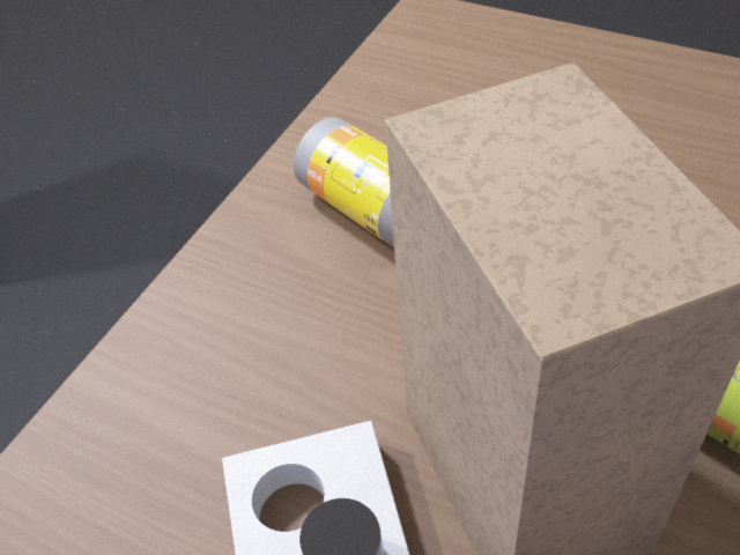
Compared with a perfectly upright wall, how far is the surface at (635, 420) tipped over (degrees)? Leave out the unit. 0
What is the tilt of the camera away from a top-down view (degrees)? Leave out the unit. 41
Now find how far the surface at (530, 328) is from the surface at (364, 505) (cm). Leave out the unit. 17
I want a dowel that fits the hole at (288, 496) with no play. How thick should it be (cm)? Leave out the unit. 4
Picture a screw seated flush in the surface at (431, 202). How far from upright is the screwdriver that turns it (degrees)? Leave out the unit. 89
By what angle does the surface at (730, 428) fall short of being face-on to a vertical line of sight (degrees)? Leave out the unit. 78
